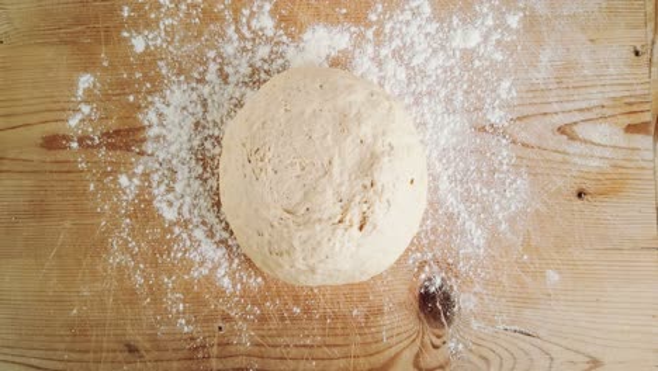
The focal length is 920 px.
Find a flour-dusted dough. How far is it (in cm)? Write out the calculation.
Location: (324, 177)
Endpoints: (298, 68), (346, 281)
Size in the image = √((346 − 298)² + (281 − 68)²) = 218 px
True size ≈ 20.0 cm
Distance = focal length × true size / size in the image = 920 × 20.0 / 218 = 84.4 cm
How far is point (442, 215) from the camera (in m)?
0.951
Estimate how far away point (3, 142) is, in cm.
96.8
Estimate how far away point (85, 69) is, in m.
0.970
